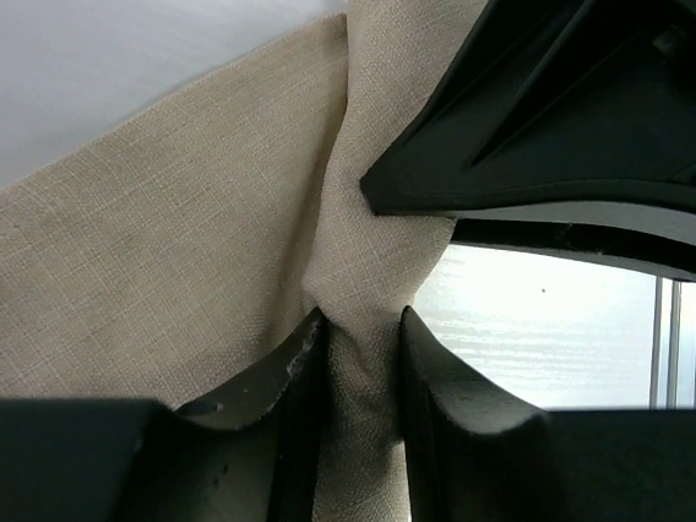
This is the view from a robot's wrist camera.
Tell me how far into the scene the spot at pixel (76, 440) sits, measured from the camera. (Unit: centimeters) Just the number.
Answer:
3.3
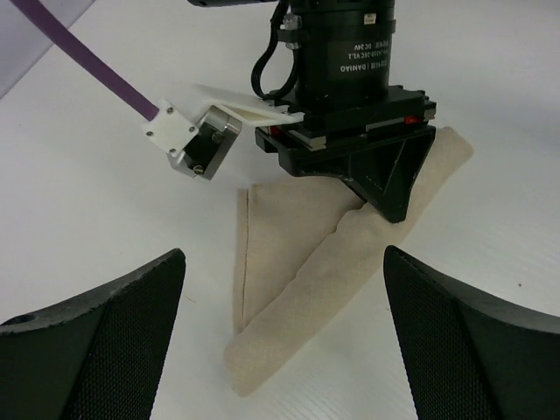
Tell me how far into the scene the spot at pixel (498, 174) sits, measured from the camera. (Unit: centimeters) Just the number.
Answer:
28.0
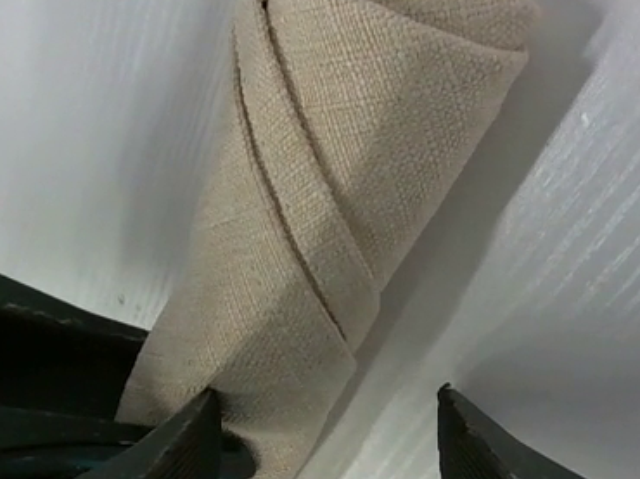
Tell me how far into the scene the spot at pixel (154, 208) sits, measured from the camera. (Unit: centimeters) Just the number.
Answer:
19.9
